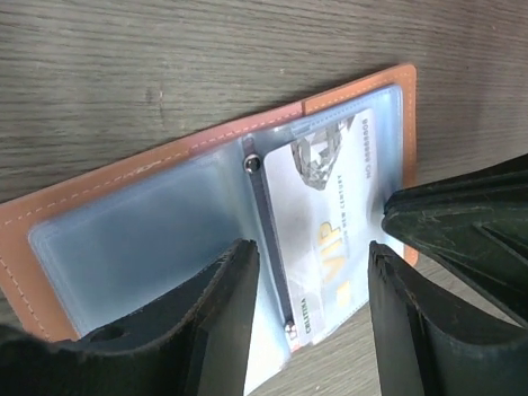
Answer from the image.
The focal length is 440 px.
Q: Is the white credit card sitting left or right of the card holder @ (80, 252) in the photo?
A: right
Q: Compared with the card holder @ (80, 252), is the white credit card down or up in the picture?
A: up
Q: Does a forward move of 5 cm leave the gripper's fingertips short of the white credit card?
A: no
